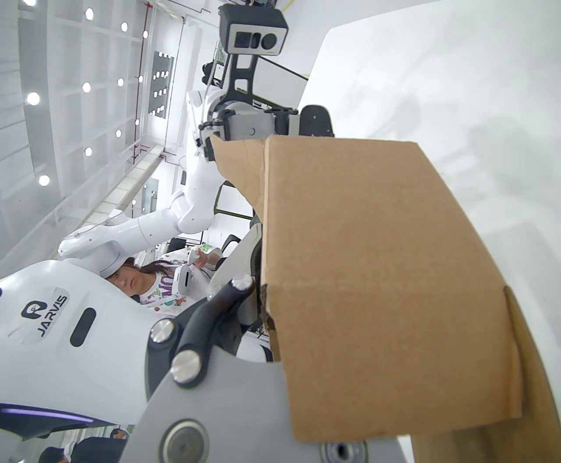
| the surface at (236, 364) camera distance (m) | 0.06 |
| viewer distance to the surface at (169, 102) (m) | 5.65 |
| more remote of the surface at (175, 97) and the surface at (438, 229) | surface at (175, 97) |
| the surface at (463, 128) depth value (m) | 0.21 |
